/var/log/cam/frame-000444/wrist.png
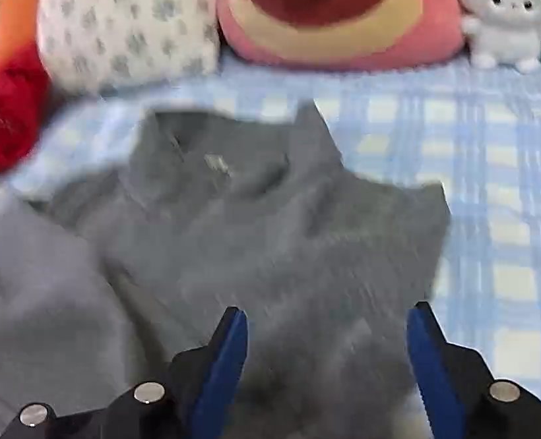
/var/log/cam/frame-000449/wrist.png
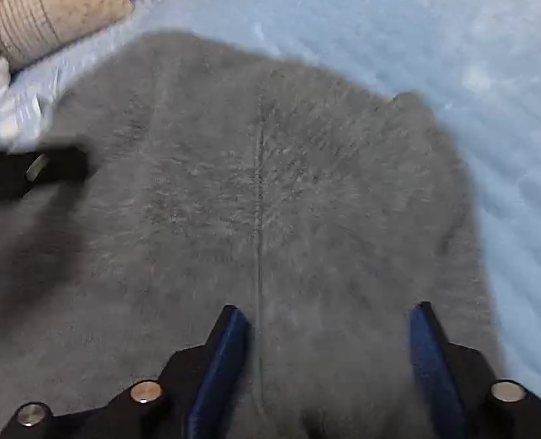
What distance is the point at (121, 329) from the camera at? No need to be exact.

Approximately 13 centimeters.

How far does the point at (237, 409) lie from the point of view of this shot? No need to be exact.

Approximately 9 centimeters.

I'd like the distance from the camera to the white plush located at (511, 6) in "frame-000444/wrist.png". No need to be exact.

Approximately 36 centimeters.

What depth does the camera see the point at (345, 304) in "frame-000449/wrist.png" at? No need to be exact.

Approximately 12 centimeters.

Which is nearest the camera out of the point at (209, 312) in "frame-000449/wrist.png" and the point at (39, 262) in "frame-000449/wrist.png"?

The point at (209, 312) in "frame-000449/wrist.png".

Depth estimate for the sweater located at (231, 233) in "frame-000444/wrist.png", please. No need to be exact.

Approximately 29 centimeters.

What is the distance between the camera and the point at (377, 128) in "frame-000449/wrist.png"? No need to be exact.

Approximately 14 centimeters.

